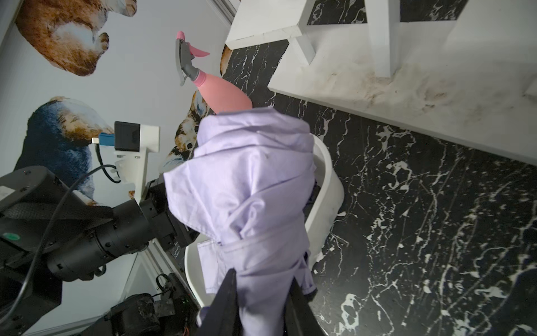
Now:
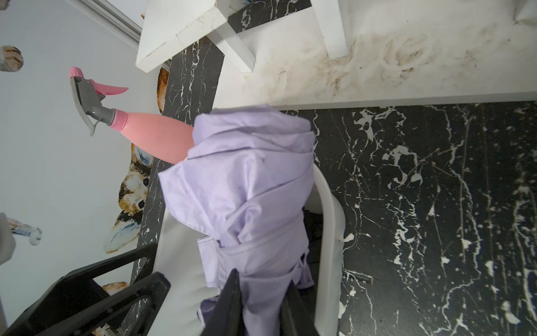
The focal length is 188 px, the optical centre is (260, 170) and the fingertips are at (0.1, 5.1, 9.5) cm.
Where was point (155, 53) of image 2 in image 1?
[243, 40]
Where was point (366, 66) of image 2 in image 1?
[400, 92]
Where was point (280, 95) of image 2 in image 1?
[326, 93]
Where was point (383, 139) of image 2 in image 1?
[392, 152]
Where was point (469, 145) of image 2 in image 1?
[451, 176]
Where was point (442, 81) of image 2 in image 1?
[450, 123]
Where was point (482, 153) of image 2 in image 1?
[457, 184]
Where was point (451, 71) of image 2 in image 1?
[460, 117]
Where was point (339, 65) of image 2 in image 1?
[380, 84]
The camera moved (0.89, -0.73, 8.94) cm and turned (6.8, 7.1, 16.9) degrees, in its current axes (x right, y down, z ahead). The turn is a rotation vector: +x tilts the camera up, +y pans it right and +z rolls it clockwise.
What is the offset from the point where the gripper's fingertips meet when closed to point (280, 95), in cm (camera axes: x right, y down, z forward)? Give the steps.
In image 1: (326, 93)
Lens distortion: small, but non-square pixels can throw off triangulation
Estimated depth ≈ 29.2 cm
Right of the camera ≈ 3.2 cm
Down from the camera ≈ -10.9 cm
From the fingertips = (right, down, depth) − fingertips = (3.2, -10.9, 29.2) − (0.1, 5.1, 9.5) = (3.1, -16.0, 19.7) cm
Between the fingers? no
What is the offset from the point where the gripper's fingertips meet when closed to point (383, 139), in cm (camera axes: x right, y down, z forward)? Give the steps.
In image 1: (392, 152)
Lens distortion: small
With the camera's turn undone = (392, 152) rotated by (-6.8, -7.1, -16.9) degrees = (352, 143)
Parallax in x = 352 − 383 = -31 px
Pixels from centre = 352 − 260 = 92 px
Depth = (focal length × move right − pixels from centre × move ahead) ÷ parallax = (188 × 0.89 − 92 × 8.94) ÷ (-31) = (167.32 − 822.48) ÷ (-31) = -655.16 ÷ (-31) = 21.1 cm
Right of the camera ≈ 13.8 cm
Down from the camera ≈ -3.3 cm
From the fingertips = (right, down, depth) − fingertips = (13.8, -3.3, 21.1) − (0.1, 5.1, 9.5) = (13.7, -8.4, 11.6) cm
Between the fingers? no
